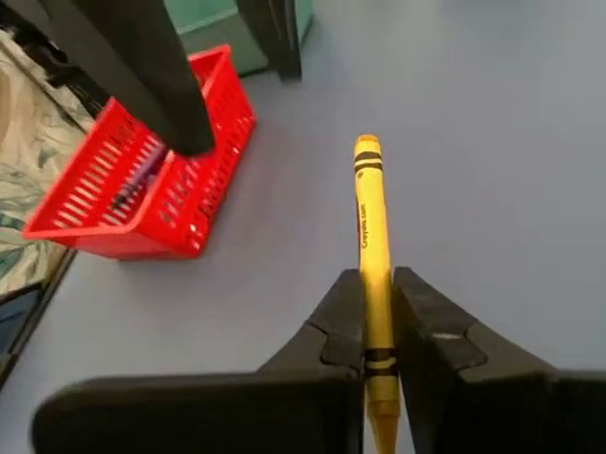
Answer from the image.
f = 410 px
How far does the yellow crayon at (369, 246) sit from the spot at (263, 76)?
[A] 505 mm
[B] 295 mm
[B] 295 mm
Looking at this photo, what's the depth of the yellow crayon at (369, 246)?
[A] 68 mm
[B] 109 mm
[B] 109 mm
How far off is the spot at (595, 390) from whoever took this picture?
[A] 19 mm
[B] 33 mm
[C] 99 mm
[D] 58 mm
[B] 33 mm
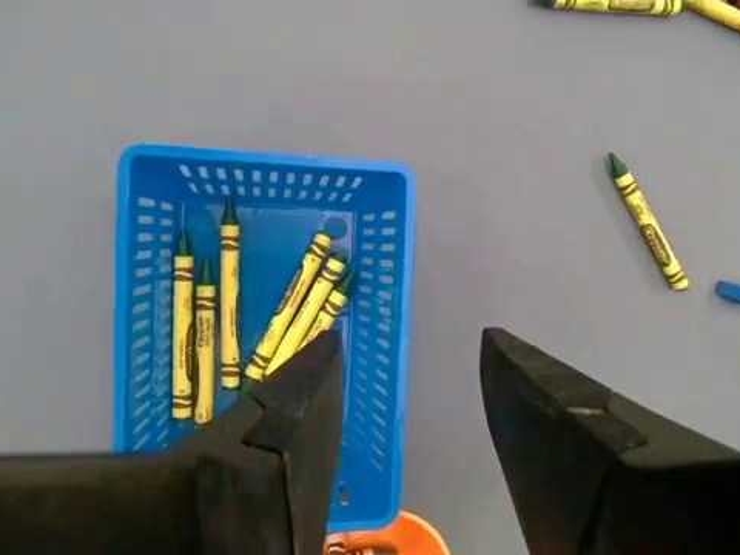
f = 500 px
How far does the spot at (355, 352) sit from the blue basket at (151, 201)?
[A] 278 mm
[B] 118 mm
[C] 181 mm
[B] 118 mm
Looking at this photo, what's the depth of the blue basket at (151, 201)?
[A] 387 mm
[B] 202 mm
[B] 202 mm
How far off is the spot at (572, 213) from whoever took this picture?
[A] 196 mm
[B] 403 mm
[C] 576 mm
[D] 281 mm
[D] 281 mm
